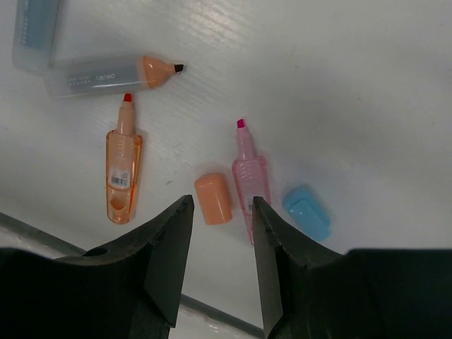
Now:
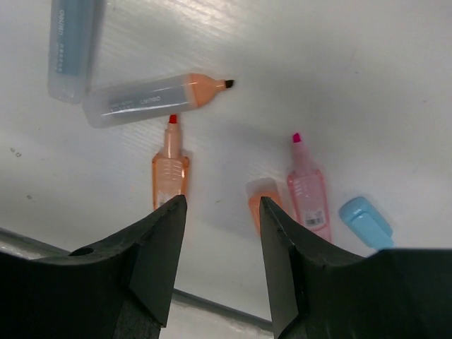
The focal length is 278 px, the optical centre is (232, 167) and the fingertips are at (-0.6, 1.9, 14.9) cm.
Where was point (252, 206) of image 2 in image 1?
[197, 188]
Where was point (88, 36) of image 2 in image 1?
[52, 14]
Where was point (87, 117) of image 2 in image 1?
[47, 89]
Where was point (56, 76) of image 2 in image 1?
[20, 48]
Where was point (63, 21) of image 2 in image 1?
out of view
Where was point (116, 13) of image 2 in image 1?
out of view
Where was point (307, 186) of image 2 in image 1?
[250, 171]
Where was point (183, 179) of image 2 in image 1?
[135, 157]
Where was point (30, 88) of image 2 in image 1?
out of view
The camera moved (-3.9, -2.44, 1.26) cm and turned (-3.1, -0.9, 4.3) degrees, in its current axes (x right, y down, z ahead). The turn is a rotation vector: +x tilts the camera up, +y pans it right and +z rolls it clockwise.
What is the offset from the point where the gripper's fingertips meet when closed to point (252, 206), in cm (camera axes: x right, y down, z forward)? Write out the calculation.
Same point in image 1: (197, 188)
Lens distortion: small
Corrected for the turn = (197, 188) rotated by (3.1, 0.9, -4.3) degrees = (203, 175)
Disparity in x = 203 − 252 = -49 px
Pixels from centre = 203 − 232 = -29 px
Depth = (focal length × move right − pixels from centre × move ahead) / disparity = (278 × (-3.9) − (-29) × 1.26) / (-49) = (-1084.2 − (-36.54)) / (-49) = -1047.66 / (-49) = 21.4 cm
Right of the camera = (x − centre x) × depth / focal length = (252 − 232) × 21.4 / 278 = 1.5 cm
Down from the camera = (y − centre y) × depth / focal length = (206 − 167) × 21.4 / 278 = 3.0 cm
Offset = (right, down, depth) − fingertips = (1.5, 3.0, 21.4) − (-0.6, 1.9, 14.9) = (2.1, 1.1, 6.5) cm
Would closing now pinch that exact spot? no
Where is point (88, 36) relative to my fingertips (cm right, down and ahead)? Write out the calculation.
Same point in image 1: (52, 14)
Lens distortion: small
Corrected for the turn = (52, 14) rotated by (3.1, 0.9, -4.3) degrees = (41, 10)
Disparity in x = 41 − 88 = -47 px
Pixels from centre = 41 − 232 = -191 px
Depth = (focal length × move right − pixels from centre × move ahead) / disparity = (278 × (-3.9) − (-191) × 1.26) / (-47) = (-1084.2 − (-240.66)) / (-47) = -843.54 / (-47) = 17.9 cm
Right of the camera ≈ -9.4 cm
Down from the camera ≈ -8.6 cm
Offset = (right, down, depth) − fingertips = (-9.4, -8.6, 17.9) − (-0.6, 1.9, 14.9) = (-8.8, -10.5, 3.0) cm
Would closing now pinch that exact spot? no
